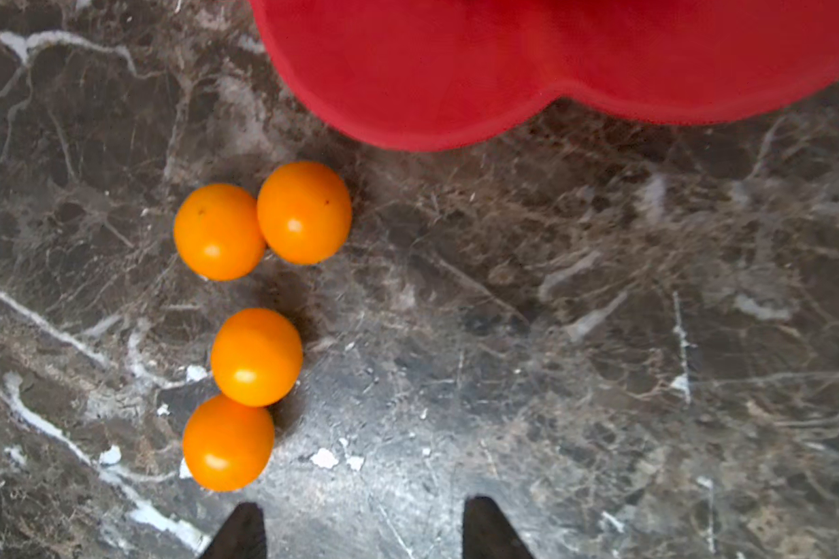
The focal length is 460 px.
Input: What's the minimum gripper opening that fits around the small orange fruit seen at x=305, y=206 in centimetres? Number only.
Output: 3.2
